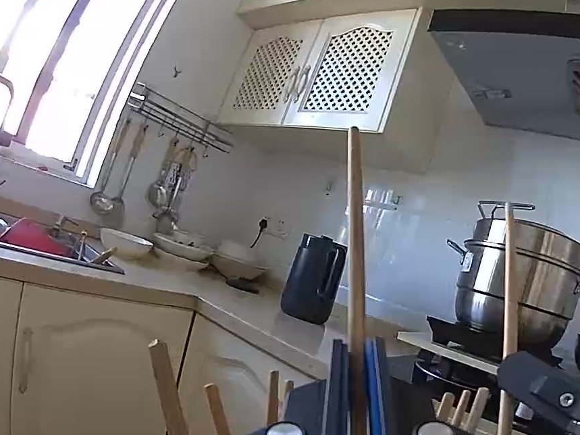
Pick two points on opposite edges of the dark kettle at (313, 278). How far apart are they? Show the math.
True size ≈ 13.4 cm
Edge pixels: (290, 270), (337, 286)
Size in the image = √((337 - 290)² + (286 - 270)²) = 50 px
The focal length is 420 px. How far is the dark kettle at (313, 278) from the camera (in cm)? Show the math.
Depth = focal length · true size / size in the image = 420 · 13.4 / 50 = 112.6 cm
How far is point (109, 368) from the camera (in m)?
0.76
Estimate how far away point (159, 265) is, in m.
1.15
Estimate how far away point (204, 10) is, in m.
1.29
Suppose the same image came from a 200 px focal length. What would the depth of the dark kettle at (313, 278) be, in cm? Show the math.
Depth = focal length · true size / size in the image = 200 · 13.4 / 50 = 53.6 cm
